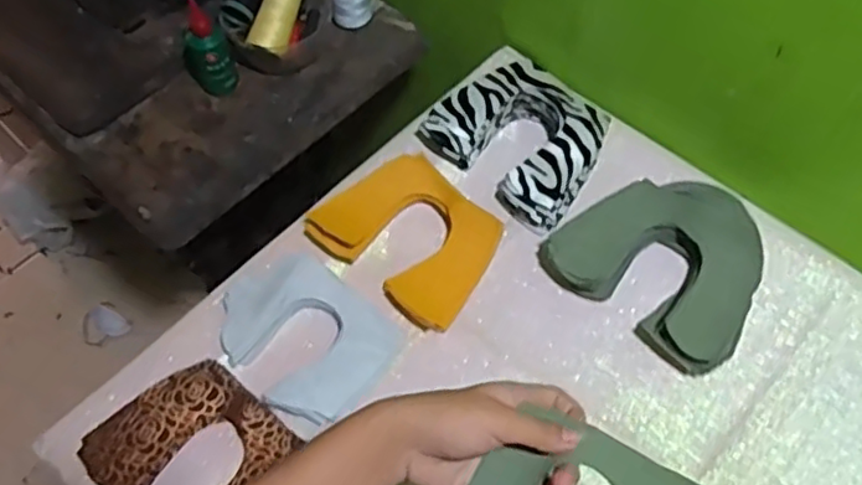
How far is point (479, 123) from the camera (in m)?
0.706
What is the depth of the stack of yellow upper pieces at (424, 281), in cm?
67.6
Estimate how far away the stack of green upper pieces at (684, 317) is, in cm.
66.9
